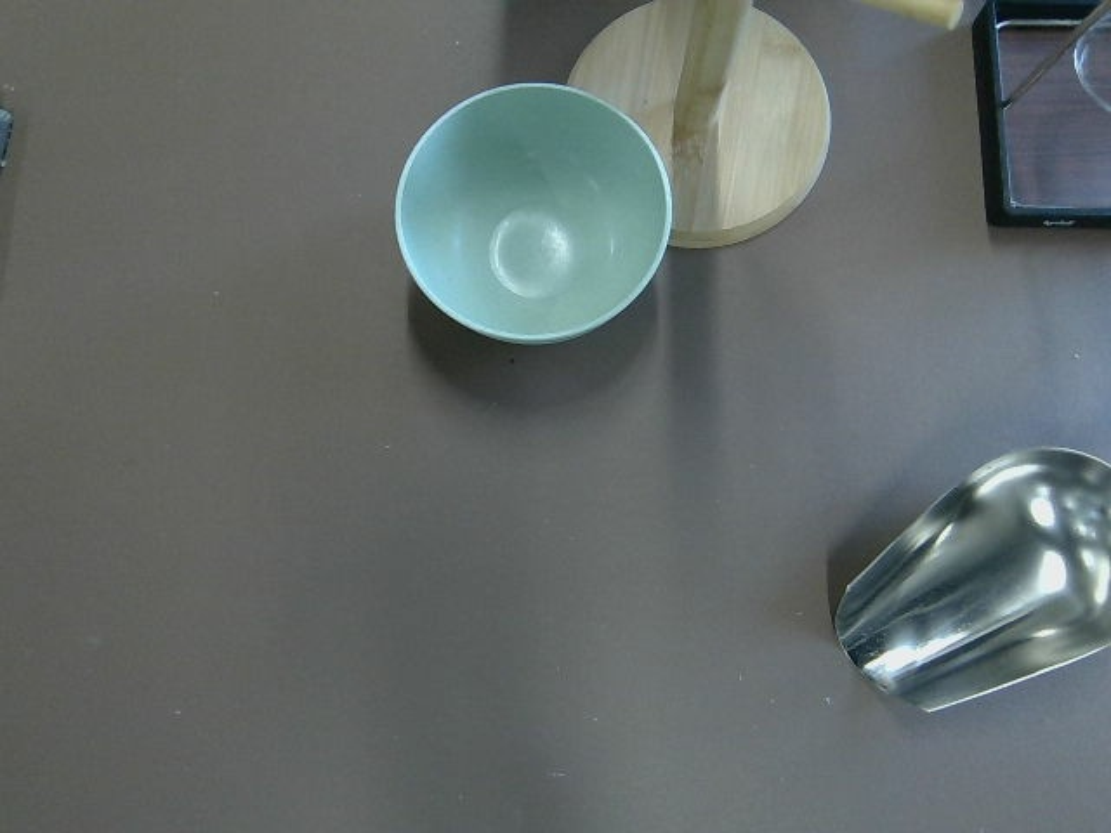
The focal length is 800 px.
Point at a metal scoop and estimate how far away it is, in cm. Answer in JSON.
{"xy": [983, 582], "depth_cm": 38.2}
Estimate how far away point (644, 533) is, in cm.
41.6
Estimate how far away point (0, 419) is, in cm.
43.5
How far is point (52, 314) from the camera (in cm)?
44.6
